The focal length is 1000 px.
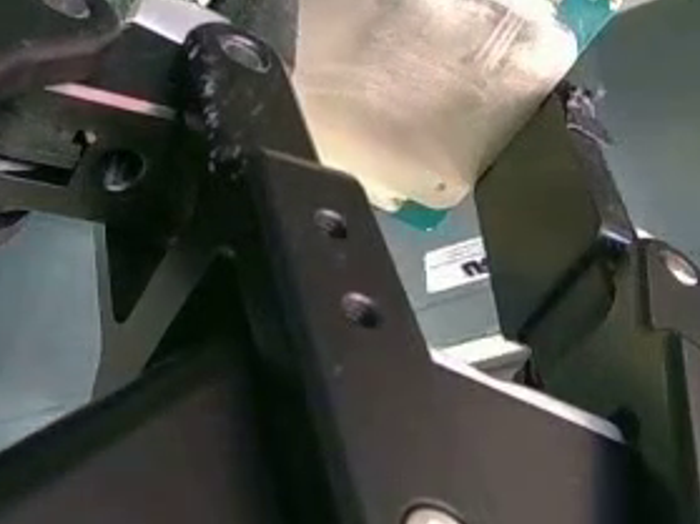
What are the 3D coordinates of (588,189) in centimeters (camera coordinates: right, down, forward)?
(3.2, -1.0, 13.2)

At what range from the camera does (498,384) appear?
0.10 metres

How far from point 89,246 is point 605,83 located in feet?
0.62

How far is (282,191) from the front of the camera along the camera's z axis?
0.09 m

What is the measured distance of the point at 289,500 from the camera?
2.74 inches

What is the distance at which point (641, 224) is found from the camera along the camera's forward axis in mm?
263

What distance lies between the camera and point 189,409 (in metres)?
0.07

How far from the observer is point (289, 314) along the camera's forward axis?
3.02 inches

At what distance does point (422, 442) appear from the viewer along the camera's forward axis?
0.07 meters

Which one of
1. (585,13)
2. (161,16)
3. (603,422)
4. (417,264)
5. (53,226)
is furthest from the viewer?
(53,226)

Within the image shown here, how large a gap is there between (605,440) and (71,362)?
0.24 m

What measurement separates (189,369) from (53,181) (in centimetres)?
3.6

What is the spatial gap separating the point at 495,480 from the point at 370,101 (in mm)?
78

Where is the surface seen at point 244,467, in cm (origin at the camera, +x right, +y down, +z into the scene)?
(-0.7, 1.4, 7.2)

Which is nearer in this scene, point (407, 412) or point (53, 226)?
point (407, 412)

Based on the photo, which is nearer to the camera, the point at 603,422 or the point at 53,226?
the point at 603,422

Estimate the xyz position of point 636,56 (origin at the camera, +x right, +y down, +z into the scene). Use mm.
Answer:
(92, -66, 315)

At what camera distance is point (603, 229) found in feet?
0.41

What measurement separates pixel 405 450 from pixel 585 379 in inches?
1.89

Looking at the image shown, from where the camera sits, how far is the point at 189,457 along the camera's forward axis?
7.0cm

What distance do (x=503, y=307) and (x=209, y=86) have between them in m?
0.06

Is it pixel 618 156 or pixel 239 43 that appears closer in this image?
pixel 239 43

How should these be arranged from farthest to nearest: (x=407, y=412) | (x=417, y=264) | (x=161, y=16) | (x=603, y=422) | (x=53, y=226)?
1. (x=53, y=226)
2. (x=417, y=264)
3. (x=161, y=16)
4. (x=603, y=422)
5. (x=407, y=412)
